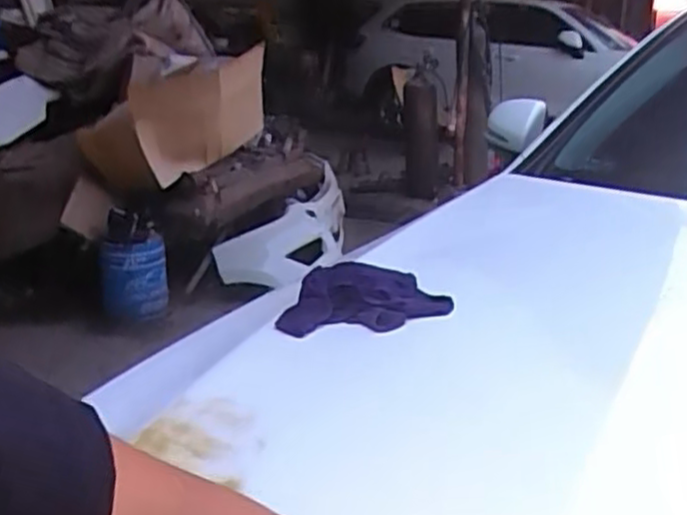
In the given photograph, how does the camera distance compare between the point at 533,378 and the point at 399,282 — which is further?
the point at 533,378

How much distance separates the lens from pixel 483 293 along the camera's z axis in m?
1.24

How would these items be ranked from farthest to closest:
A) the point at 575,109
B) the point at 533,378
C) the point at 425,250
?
the point at 575,109 → the point at 533,378 → the point at 425,250

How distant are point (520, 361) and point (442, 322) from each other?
166 mm

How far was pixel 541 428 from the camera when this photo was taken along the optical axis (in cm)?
135.4

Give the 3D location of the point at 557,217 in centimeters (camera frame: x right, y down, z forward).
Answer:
(36.5, -6.9, 120.4)

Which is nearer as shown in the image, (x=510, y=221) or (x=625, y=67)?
(x=510, y=221)

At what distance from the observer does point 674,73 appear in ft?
5.58

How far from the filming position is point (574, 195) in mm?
1234

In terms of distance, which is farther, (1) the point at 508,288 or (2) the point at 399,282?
(1) the point at 508,288

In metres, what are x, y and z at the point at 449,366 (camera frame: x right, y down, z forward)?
(0.199, 0.204, 1.333)

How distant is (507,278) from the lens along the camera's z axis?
1232 mm

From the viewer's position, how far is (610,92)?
66.92 inches

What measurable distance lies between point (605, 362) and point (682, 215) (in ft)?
0.98

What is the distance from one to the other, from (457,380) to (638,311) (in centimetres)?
34.9

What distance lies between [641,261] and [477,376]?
362 millimetres

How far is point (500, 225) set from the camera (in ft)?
4.02

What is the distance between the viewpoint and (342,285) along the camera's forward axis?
87.8cm

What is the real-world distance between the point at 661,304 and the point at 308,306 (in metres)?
0.66

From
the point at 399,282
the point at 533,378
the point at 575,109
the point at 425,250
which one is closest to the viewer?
the point at 399,282

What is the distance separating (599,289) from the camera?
122.3 cm

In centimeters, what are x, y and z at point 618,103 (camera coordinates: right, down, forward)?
(66.5, -37.3, 170.1)

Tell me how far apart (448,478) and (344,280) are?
0.71 m
